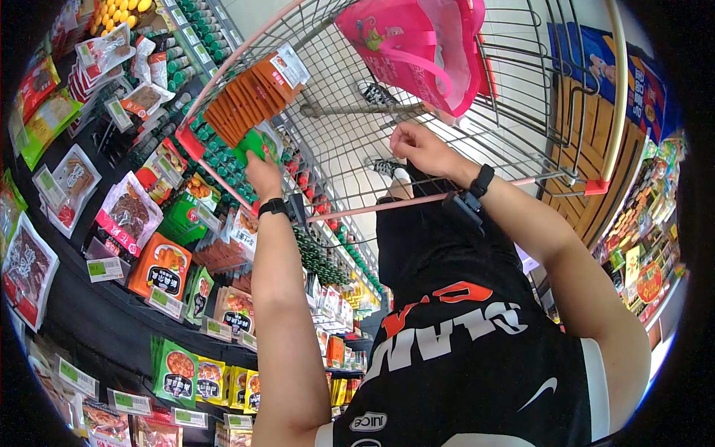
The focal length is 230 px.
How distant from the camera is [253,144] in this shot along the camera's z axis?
1.709 feet

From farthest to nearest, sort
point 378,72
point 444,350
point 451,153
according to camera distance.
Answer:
point 378,72
point 451,153
point 444,350

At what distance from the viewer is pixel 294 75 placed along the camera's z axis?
0.486 meters

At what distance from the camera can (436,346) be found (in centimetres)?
21.2

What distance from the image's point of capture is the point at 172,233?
614 mm

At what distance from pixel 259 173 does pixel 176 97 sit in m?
0.499

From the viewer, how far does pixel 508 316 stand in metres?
0.204

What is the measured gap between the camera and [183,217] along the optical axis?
57.1cm

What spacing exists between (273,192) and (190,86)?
527mm

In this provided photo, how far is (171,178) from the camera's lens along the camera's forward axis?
1.397 ft

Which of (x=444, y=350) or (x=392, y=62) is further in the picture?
(x=392, y=62)

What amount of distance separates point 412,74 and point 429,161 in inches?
8.21

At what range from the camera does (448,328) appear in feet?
0.835

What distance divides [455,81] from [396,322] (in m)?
0.492

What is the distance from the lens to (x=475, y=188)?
310 millimetres

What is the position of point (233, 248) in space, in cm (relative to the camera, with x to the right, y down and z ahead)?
(-36.3, 11.4, 67.6)

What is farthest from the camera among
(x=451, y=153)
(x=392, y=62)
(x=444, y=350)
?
(x=392, y=62)

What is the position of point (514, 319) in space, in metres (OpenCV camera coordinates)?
(0.205, 0.129, 0.199)

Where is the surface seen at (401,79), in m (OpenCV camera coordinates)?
(0.121, -0.290, 0.423)

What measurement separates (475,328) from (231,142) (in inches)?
24.20

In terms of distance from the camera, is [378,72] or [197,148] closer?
[197,148]

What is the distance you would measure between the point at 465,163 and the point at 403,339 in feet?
0.906

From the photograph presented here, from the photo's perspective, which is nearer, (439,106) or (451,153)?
(451,153)
